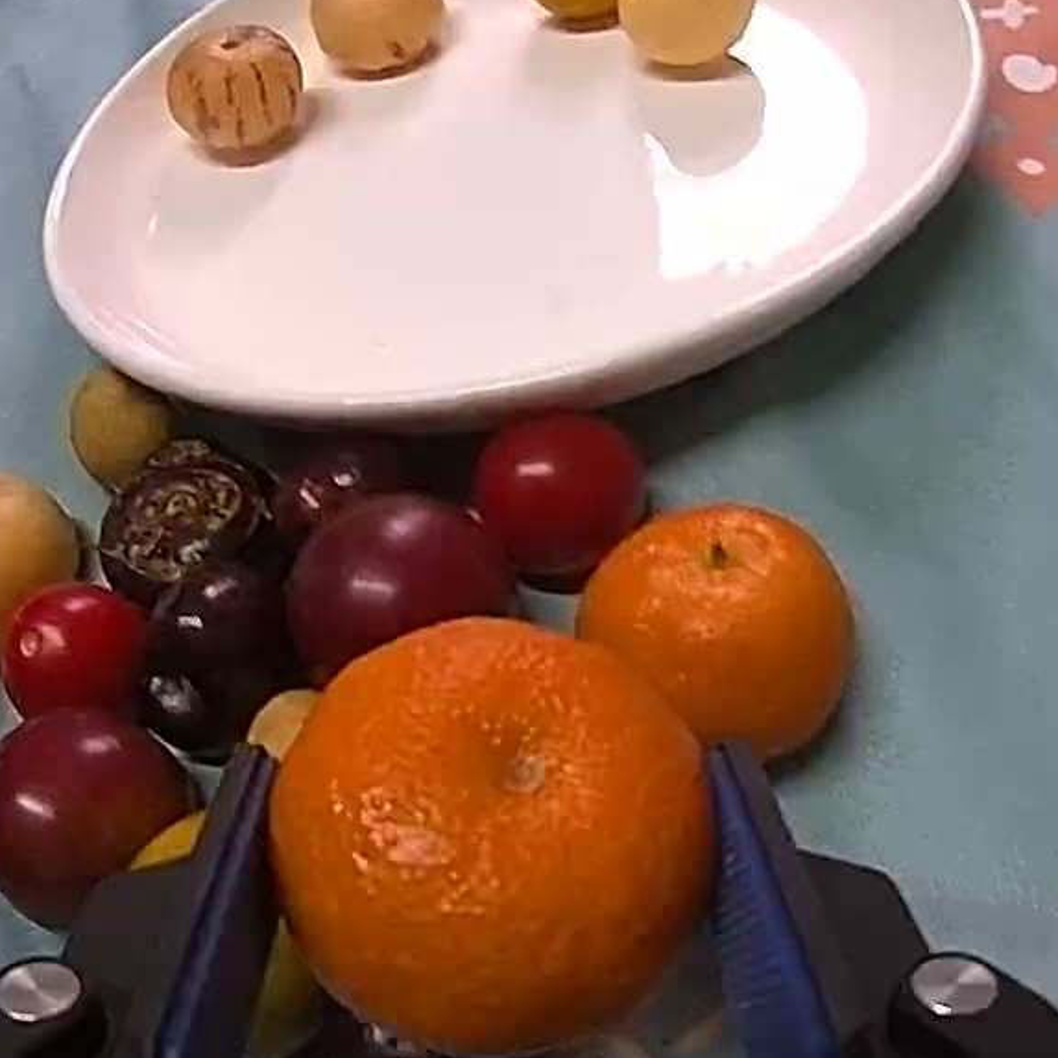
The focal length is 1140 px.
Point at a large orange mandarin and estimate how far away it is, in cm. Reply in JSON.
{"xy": [490, 809], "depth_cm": 10.3}
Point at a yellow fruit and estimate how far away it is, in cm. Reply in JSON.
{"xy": [684, 0], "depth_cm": 28.8}
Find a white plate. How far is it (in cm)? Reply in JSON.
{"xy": [499, 226], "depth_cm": 28.4}
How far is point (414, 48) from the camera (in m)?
0.341
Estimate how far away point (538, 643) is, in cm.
12.1
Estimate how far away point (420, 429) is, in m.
0.217
